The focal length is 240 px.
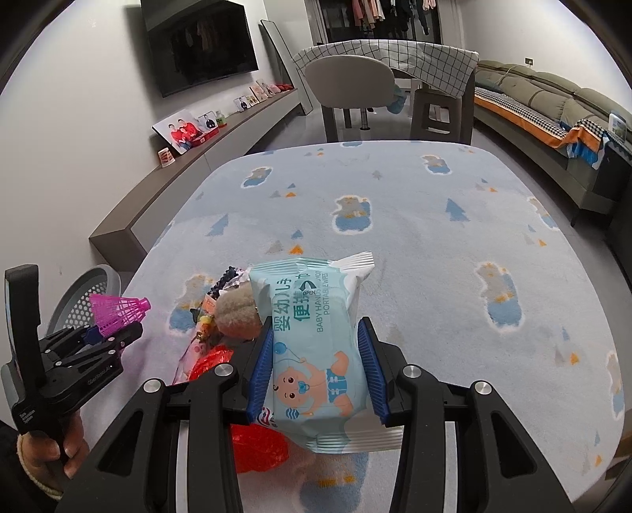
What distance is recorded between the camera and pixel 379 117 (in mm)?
2270

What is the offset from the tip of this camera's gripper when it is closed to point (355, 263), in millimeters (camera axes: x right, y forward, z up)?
(22, 17, 40)

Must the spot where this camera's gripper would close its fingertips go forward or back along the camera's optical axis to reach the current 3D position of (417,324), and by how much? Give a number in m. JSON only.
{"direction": "forward", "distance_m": 0.074}

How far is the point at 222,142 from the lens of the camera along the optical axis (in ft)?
3.512

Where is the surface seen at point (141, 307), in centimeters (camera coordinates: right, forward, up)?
(-18.8, 20.7, -4.1)

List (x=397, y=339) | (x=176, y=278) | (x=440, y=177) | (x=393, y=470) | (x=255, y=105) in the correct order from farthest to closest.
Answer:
(x=255, y=105), (x=440, y=177), (x=176, y=278), (x=397, y=339), (x=393, y=470)

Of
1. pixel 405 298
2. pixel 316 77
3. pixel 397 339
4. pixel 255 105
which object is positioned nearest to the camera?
pixel 397 339

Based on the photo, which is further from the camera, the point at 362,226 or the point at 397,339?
the point at 362,226

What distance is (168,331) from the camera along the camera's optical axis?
0.779ft

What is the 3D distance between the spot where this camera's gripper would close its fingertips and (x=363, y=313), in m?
0.102

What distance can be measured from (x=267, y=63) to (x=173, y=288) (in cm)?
307.2

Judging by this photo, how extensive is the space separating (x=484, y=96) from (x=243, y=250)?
2417mm

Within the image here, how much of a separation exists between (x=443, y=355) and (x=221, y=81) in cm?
212.5

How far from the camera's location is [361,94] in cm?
74.0

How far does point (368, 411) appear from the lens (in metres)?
0.089

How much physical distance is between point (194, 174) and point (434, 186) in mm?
947

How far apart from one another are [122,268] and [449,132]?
1892 mm

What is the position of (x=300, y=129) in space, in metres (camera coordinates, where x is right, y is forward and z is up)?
(-0.181, 2.223, 1.458)

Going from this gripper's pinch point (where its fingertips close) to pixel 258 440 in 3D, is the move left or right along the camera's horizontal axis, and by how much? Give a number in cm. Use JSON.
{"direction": "left", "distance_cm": 3.3}

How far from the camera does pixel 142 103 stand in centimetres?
76.1

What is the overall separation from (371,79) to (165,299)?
36.35 inches

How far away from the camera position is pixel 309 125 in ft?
7.498

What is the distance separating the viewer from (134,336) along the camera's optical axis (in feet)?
0.614

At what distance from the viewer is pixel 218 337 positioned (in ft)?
0.653

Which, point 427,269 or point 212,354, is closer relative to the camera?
point 212,354

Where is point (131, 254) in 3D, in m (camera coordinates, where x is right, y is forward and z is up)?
(-0.651, 0.668, 0.051)

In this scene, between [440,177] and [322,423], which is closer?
[322,423]
